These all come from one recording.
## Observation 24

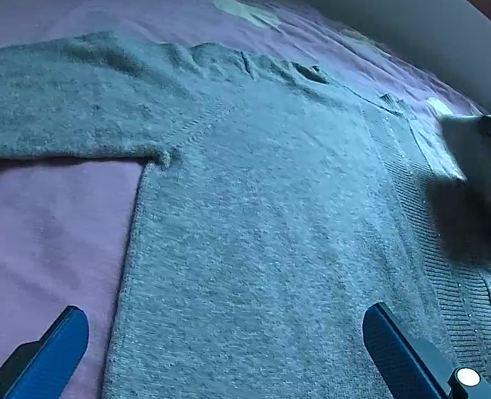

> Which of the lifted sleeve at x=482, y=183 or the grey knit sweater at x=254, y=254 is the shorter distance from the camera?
grey knit sweater
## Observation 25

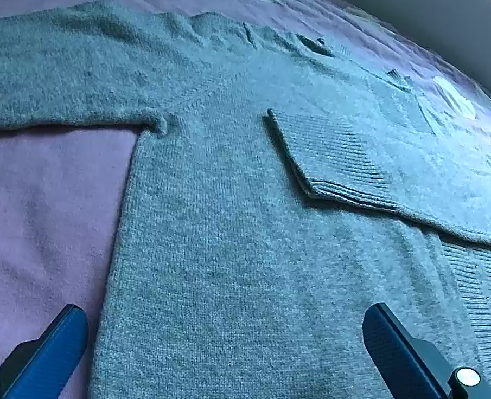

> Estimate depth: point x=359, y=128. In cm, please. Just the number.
25
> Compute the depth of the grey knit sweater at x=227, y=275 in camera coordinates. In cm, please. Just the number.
13
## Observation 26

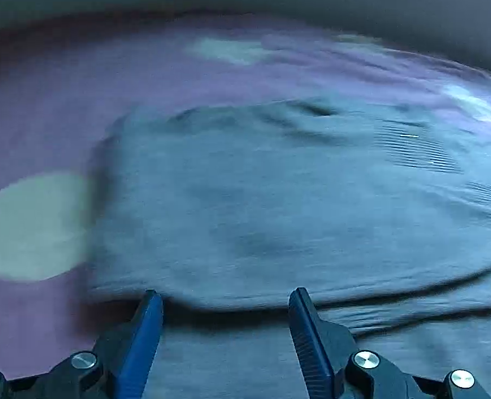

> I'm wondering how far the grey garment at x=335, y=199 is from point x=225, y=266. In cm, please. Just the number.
10
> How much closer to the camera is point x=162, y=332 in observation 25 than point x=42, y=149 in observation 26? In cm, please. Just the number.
14
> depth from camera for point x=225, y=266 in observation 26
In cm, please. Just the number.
18
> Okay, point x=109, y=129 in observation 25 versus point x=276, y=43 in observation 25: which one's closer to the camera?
point x=109, y=129 in observation 25
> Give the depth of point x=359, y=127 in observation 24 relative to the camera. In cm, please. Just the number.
32
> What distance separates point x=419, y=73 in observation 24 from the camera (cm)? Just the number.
58
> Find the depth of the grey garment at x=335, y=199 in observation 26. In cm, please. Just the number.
23
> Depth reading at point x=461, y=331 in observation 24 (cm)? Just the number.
18
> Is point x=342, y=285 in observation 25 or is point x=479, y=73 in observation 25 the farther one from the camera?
point x=479, y=73 in observation 25
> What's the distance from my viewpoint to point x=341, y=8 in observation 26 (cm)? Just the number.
59
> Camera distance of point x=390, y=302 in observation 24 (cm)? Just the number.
18
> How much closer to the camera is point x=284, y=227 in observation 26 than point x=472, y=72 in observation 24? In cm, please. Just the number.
48
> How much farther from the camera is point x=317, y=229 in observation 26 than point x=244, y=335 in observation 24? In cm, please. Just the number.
7
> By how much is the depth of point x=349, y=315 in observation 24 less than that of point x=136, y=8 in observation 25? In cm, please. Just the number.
11
